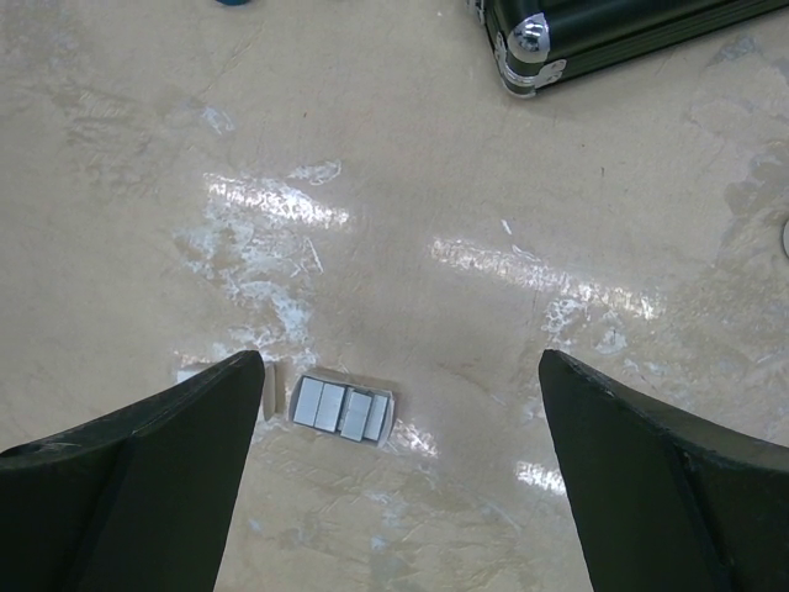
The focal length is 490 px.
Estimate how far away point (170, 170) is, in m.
0.305
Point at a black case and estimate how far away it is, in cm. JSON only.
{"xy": [546, 42], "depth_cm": 22.2}
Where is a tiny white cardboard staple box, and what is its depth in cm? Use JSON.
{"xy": [329, 403], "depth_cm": 27.9}
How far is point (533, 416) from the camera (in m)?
0.278
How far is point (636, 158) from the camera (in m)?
0.273
